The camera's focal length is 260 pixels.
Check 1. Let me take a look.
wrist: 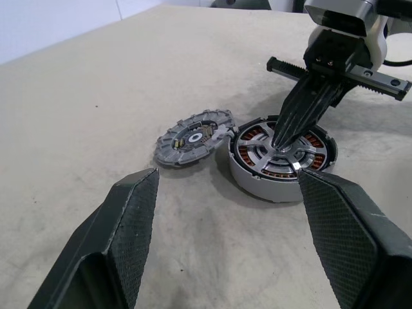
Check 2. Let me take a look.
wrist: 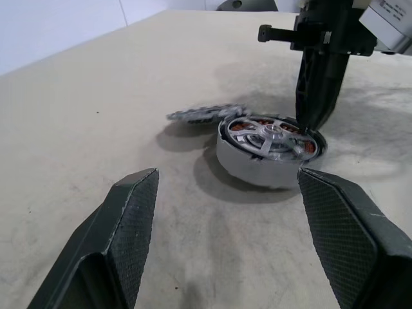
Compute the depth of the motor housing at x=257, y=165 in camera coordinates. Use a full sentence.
The motor housing at x=257, y=165 has a depth from the camera of 7.6 in.

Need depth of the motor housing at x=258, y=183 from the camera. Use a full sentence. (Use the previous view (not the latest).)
Along the camera's viewing axis, the motor housing at x=258, y=183 is 7.8 in out.

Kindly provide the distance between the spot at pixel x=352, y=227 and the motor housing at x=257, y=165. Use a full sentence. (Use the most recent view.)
The spot at pixel x=352, y=227 and the motor housing at x=257, y=165 are 5.0 in apart.

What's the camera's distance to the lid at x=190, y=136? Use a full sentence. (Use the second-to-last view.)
The lid at x=190, y=136 appears at a camera distance of 10.6 in.

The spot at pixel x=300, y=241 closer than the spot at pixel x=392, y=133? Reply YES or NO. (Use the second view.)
YES.

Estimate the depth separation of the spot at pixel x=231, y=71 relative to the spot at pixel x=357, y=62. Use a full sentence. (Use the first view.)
Subtracting the depth of the spot at pixel x=357, y=62 from that of the spot at pixel x=231, y=71 gives 7.8 in.

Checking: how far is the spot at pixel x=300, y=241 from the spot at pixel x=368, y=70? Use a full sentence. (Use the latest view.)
The straight-line distance between the spot at pixel x=300, y=241 and the spot at pixel x=368, y=70 is 12.7 in.

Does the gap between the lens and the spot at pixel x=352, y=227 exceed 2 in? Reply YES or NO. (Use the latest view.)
YES.

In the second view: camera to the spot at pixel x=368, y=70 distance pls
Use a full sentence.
The distance between the lens and the spot at pixel x=368, y=70 is 14.8 in.

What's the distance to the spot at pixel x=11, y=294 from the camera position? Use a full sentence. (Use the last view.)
The camera depth at the spot at pixel x=11, y=294 is 6.5 in.

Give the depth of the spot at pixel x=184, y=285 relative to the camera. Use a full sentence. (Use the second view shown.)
Relative to the camera, the spot at pixel x=184, y=285 sits at a depth of 6.3 in.

